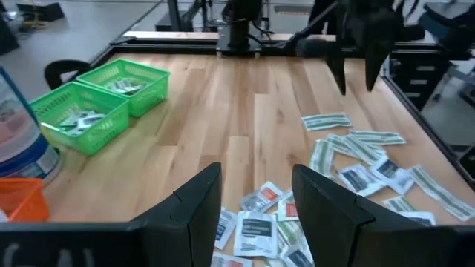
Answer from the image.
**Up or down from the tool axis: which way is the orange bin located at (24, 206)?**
down

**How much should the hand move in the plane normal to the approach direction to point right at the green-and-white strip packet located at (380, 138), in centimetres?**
right: 24.3 cm and down: 9.5 cm

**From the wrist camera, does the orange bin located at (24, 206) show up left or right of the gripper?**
left

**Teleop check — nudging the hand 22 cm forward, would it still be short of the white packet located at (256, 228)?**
no

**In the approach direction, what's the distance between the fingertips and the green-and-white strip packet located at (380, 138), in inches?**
12.1 in

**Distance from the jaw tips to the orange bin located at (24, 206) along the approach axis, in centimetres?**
12.7 cm

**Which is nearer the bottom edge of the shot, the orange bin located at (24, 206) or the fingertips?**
the orange bin located at (24, 206)

